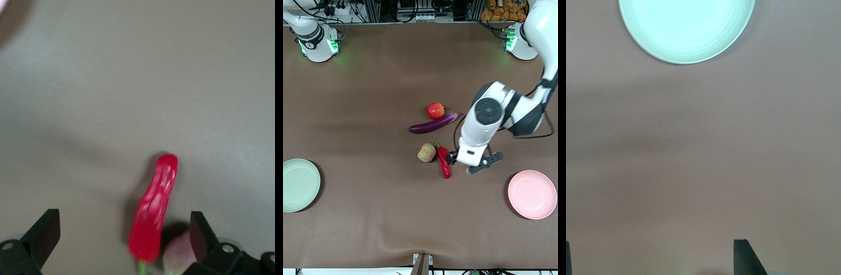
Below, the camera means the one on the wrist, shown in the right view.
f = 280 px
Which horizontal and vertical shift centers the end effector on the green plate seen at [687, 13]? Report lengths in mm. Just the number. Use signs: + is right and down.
[43, -248]
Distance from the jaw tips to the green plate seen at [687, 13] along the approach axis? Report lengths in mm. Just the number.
346
